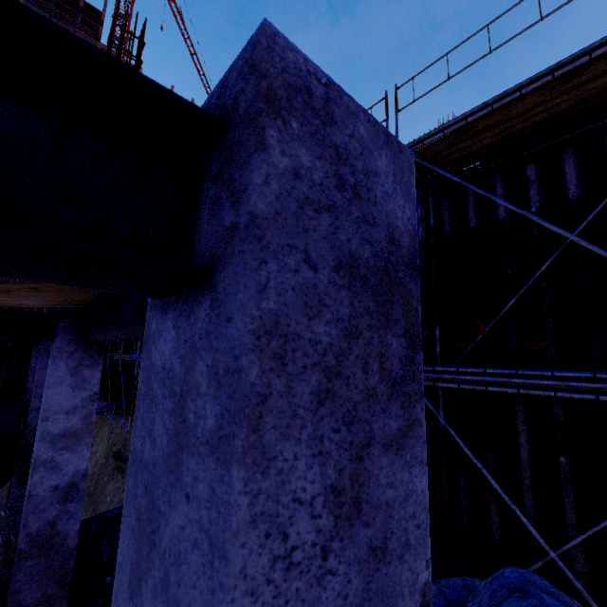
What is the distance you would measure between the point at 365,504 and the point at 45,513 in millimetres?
5309

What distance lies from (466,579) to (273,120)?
467 cm

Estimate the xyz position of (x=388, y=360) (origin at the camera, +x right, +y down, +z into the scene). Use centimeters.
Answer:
(22, 15, 78)

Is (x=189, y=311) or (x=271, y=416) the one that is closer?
(x=271, y=416)

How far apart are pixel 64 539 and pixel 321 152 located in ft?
19.0

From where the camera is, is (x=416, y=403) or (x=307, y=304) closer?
(x=307, y=304)

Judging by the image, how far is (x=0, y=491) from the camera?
939 inches

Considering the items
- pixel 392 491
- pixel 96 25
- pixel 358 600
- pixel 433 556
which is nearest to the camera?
pixel 358 600

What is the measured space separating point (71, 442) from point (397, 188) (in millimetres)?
5300

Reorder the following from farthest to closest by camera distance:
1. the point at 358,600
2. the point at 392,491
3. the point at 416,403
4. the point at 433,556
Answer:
the point at 433,556 → the point at 416,403 → the point at 392,491 → the point at 358,600

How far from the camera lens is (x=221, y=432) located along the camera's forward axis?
52 cm

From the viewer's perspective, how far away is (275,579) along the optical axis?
0.49 meters

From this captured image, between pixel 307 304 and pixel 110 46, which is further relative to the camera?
pixel 110 46

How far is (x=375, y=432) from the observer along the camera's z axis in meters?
0.71

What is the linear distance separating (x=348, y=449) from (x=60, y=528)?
5433 millimetres

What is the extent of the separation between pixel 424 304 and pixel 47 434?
6.68 meters

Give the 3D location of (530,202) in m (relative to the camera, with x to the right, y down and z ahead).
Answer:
(3.96, -1.76, 5.29)

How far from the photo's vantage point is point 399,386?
2.61ft

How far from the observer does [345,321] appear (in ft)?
2.23

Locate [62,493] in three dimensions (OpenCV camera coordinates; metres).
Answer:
(-3.24, 2.55, 4.07)

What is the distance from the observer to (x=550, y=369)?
4609mm

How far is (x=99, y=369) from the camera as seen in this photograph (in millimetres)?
4500

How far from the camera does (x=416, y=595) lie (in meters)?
0.74
